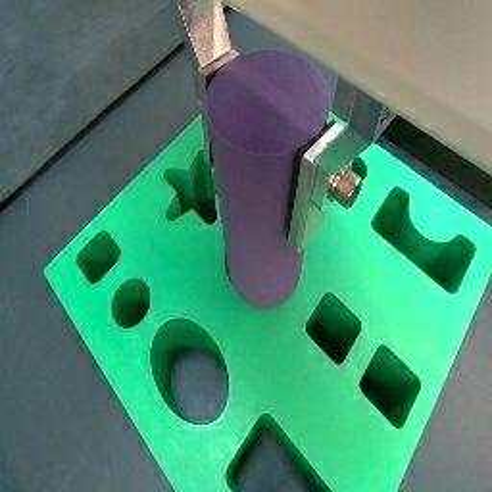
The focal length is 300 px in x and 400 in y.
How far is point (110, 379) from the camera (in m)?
0.179
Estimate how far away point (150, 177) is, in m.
0.239
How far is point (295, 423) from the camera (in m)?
0.165
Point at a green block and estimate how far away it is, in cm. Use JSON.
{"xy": [348, 373], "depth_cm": 17.4}
